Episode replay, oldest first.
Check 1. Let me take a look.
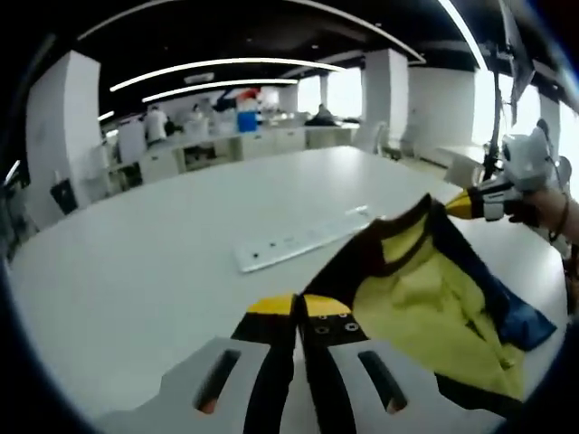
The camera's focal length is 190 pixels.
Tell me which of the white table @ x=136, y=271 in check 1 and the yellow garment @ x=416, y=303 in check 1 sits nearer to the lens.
yellow garment
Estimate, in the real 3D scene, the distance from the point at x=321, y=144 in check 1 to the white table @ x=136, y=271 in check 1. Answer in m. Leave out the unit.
2.774
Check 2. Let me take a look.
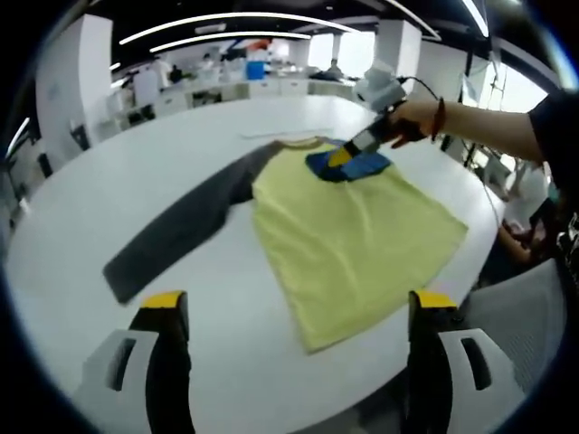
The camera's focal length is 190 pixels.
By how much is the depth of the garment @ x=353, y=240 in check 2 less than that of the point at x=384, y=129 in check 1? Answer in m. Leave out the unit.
1.902
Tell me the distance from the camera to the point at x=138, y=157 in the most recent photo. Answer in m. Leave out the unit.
0.413
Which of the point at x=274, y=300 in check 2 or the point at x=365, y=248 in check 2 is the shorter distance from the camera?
point at x=274, y=300 in check 2
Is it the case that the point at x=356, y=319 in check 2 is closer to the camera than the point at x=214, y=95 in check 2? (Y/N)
Y
